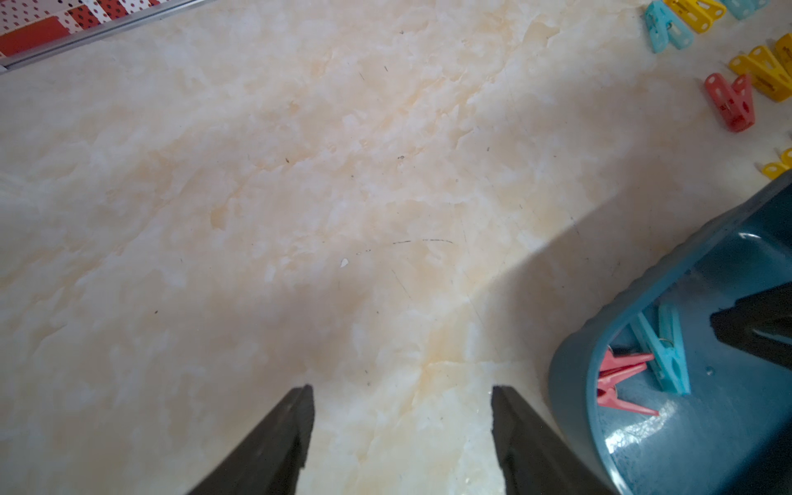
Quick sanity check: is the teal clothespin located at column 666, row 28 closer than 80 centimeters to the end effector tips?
yes
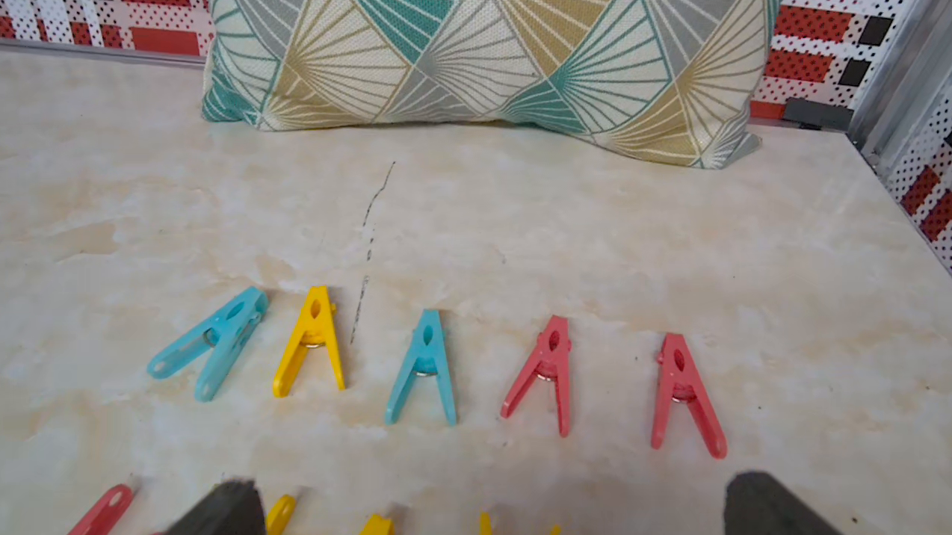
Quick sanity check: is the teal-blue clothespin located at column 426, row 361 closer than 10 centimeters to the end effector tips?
no
